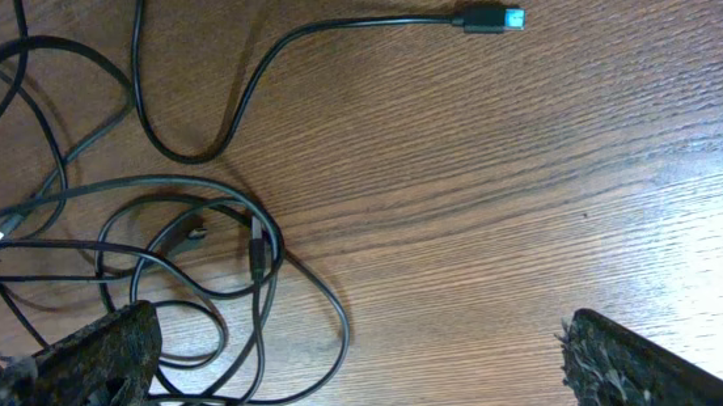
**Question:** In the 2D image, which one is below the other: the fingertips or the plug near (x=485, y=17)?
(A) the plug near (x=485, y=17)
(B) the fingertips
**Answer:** (B)

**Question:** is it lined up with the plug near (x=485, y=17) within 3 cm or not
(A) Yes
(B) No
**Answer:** (B)

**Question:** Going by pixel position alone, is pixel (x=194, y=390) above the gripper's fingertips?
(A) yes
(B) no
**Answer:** (B)

